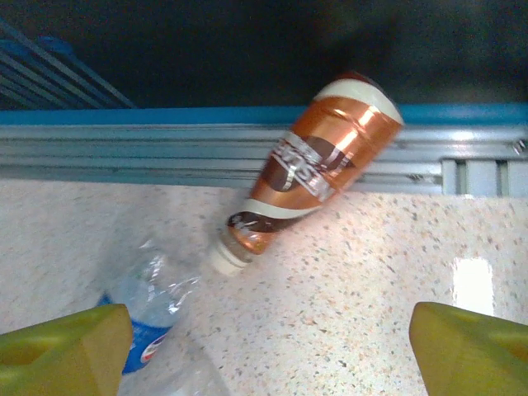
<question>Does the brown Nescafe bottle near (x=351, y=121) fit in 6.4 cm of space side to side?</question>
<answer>yes</answer>
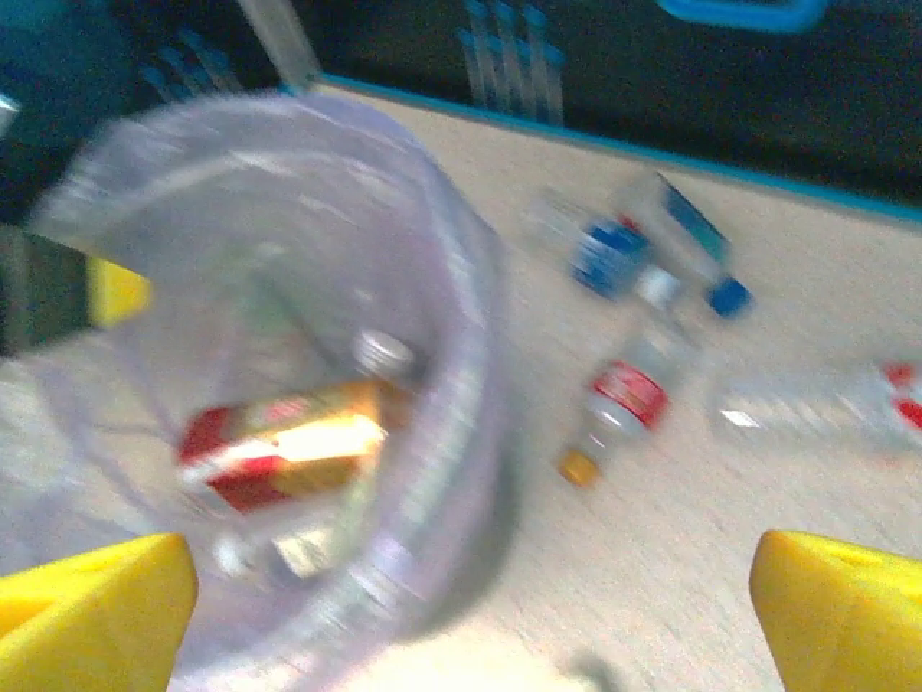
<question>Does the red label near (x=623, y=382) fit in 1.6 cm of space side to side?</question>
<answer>no</answer>
